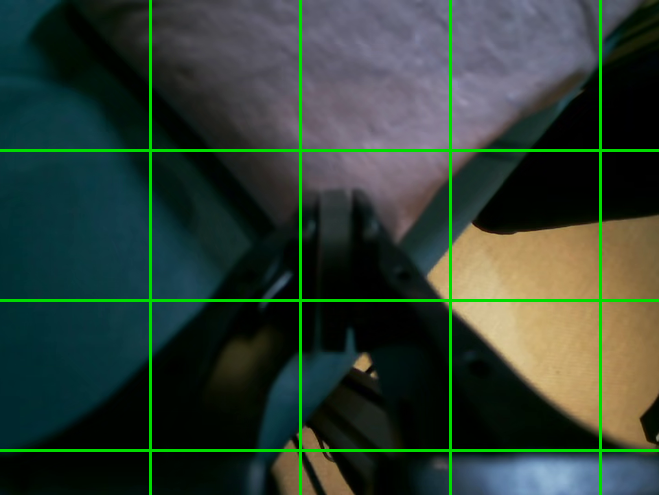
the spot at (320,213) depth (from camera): 109 mm
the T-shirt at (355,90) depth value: 151 mm
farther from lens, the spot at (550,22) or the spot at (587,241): the spot at (587,241)
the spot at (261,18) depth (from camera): 153 mm
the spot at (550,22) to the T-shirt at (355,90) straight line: 98 mm
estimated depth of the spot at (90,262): 151 mm
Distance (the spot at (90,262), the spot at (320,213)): 104 mm
